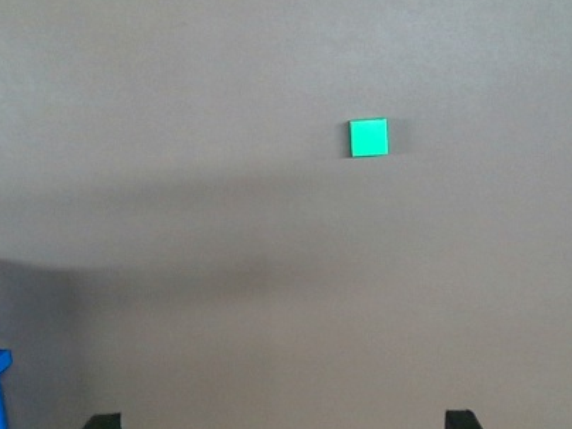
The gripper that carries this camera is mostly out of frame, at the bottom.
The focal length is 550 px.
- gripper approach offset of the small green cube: 391 millimeters
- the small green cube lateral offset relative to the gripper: right by 62 millimeters
